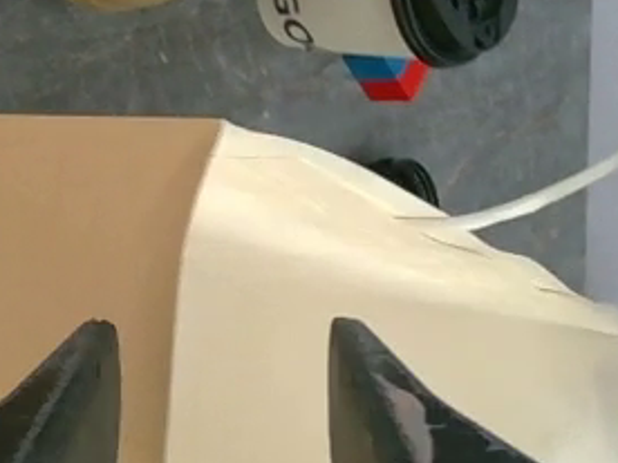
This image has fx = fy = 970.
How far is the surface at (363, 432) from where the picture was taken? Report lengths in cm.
Depth: 10.5cm.
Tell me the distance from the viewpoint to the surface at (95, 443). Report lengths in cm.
Close to 11.5cm.
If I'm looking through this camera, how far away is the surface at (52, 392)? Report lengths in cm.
About 10.7cm from the camera.
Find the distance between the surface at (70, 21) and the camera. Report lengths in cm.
44.6cm or so.
